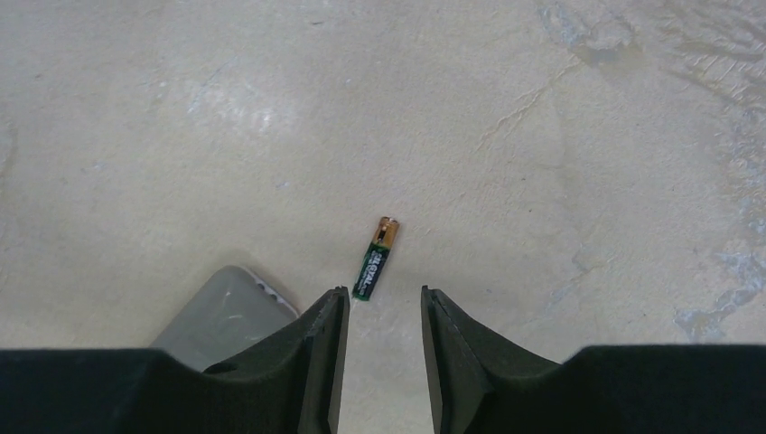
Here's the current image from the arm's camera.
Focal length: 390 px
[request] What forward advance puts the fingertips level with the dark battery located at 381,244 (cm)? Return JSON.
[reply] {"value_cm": 4.0}
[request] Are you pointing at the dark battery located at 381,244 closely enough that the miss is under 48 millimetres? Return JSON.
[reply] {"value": true}
